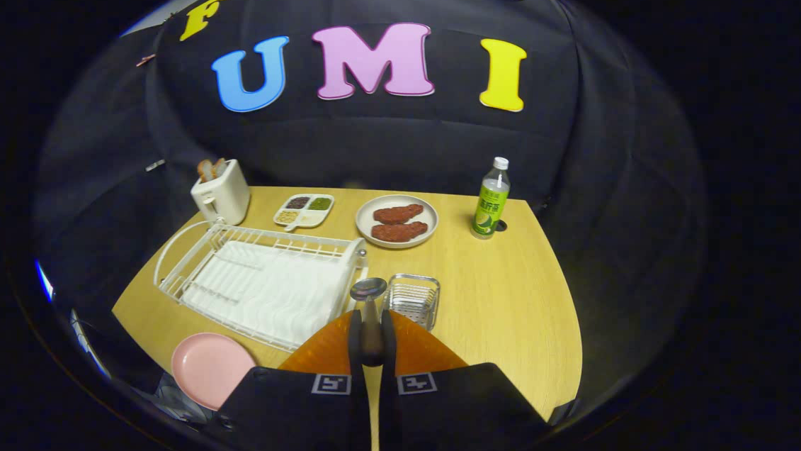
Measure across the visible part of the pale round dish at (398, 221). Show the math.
Real size ≈ 20.1 cm
Edges: (356, 221), (438, 221)
Size in pixels = 438 − 356 = 82 px
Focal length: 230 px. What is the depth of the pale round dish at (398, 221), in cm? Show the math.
Distance = focal length × real size ÷ size in pixels = 230 × 20.1 ÷ 82 = 56.4 cm
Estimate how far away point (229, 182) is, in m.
0.551
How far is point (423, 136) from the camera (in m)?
0.671
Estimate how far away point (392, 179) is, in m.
0.791
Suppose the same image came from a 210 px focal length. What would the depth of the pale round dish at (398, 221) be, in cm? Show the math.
Distance = focal length × real size ÷ size in pixels = 210 × 20.1 ÷ 82 = 51.5 cm
